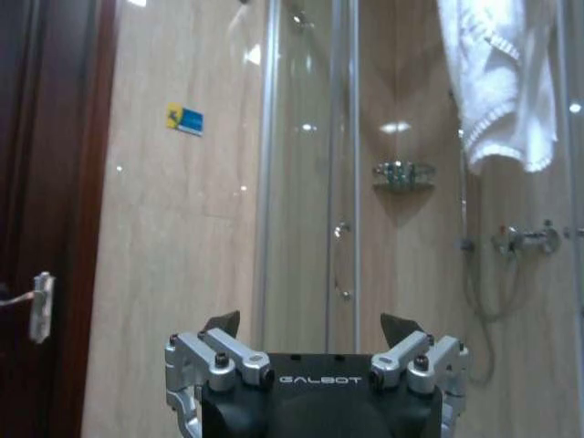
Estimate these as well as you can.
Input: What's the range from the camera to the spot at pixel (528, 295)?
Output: It's roughly 1.095 m from the lens.
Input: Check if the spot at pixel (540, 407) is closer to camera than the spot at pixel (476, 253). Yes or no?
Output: Yes.
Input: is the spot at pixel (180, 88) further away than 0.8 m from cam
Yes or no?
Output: Yes.
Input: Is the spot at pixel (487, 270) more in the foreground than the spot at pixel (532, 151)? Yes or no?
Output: No.
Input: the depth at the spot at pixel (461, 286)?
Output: 1.278 m, roughly.
